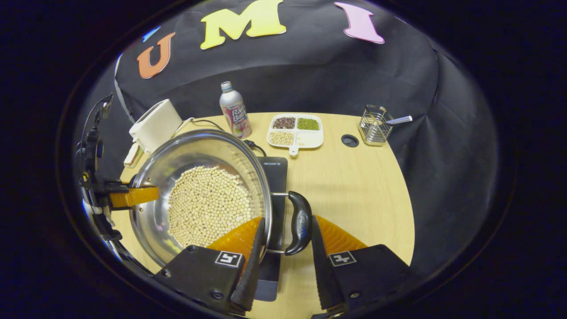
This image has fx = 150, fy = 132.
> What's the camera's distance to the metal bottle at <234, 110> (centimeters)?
33.0 cm
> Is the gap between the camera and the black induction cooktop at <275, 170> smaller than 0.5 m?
yep
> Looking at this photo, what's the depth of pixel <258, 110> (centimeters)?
56.5 cm
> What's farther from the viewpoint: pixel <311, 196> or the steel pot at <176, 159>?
pixel <311, 196>
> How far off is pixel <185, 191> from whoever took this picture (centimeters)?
20.0 cm
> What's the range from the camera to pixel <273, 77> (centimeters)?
43.0 cm
